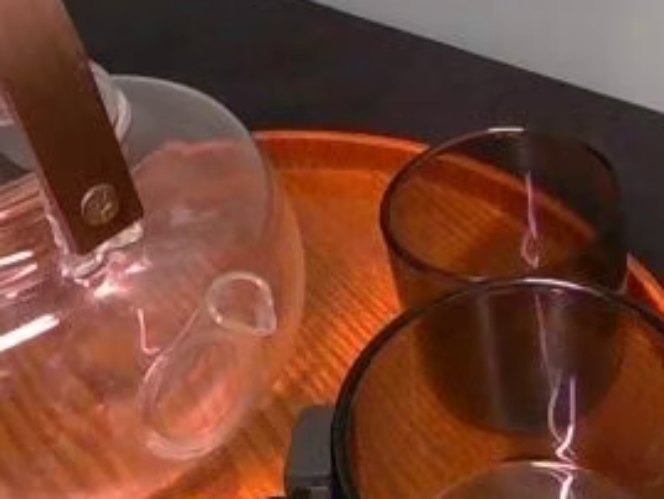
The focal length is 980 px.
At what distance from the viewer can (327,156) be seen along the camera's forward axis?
39.0 centimetres

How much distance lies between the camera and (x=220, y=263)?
0.263m

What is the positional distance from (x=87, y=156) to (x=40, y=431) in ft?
0.236

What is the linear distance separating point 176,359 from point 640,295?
5.41 inches

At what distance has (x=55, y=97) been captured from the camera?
21.7 centimetres

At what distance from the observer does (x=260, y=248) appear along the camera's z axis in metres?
0.277

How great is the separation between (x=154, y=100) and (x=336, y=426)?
0.158 metres

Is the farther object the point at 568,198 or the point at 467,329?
the point at 568,198

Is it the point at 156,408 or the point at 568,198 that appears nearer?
the point at 156,408

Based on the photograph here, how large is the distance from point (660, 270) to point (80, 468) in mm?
189

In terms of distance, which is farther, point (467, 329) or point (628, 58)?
point (628, 58)

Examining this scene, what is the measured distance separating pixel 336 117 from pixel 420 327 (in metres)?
0.260

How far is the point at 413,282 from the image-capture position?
259 millimetres

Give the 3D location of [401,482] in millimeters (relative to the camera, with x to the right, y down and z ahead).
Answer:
(14, 46, 200)

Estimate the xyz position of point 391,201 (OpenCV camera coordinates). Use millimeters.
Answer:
(17, -14, 277)

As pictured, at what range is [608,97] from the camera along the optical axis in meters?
0.412

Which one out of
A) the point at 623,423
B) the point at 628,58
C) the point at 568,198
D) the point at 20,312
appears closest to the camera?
the point at 623,423

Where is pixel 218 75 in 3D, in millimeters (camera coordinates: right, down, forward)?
(-56, -88, 497)

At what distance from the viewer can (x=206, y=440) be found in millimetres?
267

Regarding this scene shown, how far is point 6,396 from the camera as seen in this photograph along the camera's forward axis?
0.252m

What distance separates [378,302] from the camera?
1.093 feet

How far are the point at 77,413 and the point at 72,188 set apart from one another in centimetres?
5.9

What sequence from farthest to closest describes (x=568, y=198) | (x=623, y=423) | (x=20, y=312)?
(x=568, y=198) > (x=20, y=312) > (x=623, y=423)
